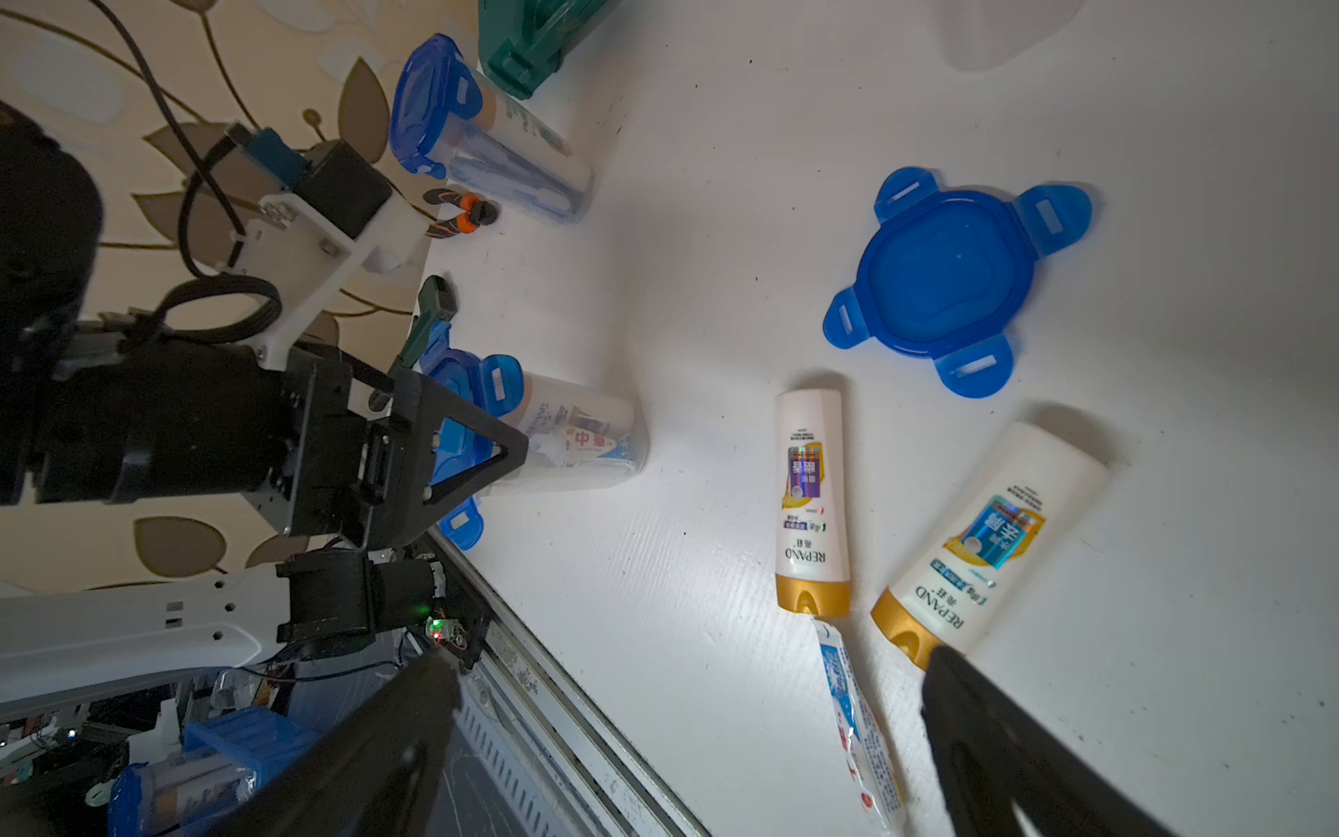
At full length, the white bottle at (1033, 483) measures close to 12 centimeters.
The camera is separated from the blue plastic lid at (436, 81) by 33 centimeters.
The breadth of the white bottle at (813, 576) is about 3 centimeters.
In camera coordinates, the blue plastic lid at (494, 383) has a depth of 27 centimeters.
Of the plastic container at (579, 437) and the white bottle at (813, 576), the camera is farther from the plastic container.
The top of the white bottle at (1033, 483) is 3 centimeters above the work surface.
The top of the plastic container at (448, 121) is 14 centimeters above the work surface.
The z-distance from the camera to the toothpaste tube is 24 centimeters.
